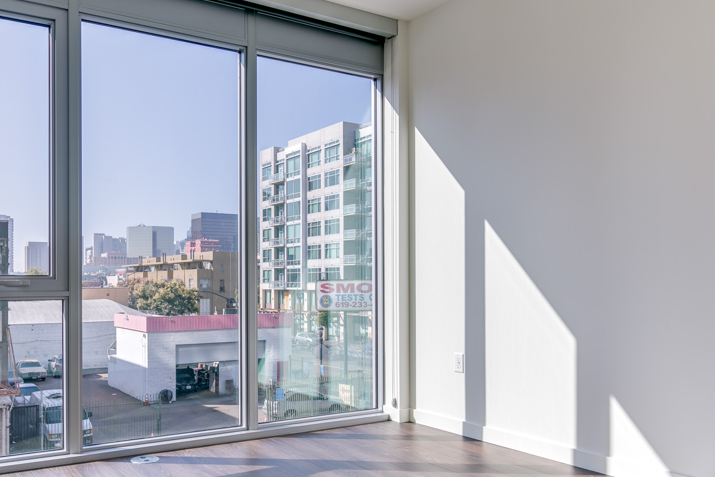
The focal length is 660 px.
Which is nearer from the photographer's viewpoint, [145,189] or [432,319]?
[145,189]

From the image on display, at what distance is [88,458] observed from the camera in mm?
3175

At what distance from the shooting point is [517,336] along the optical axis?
3.69 m

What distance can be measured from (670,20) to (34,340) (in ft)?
10.9

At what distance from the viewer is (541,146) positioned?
11.8 ft

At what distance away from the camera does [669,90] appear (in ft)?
10.2

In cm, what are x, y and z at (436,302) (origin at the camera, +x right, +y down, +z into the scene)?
(49, 41, 420)

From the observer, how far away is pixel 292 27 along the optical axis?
13.6ft

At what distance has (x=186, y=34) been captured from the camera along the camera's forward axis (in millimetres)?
3697

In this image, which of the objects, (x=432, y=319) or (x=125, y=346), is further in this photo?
(x=432, y=319)

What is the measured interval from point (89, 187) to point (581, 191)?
8.21ft

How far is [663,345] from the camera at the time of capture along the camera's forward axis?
10.0 ft

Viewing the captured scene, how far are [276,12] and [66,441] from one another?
108 inches

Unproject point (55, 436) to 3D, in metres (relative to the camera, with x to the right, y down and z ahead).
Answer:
(-1.54, 1.01, 3.16)

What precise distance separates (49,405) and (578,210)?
2.84 meters

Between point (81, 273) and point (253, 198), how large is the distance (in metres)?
1.09

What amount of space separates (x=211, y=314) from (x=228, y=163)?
895mm

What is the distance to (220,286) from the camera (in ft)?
12.3

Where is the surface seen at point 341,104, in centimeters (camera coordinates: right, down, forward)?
(-12, -88, 443)

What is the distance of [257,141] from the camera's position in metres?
3.94

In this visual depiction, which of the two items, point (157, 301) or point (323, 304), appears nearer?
point (157, 301)
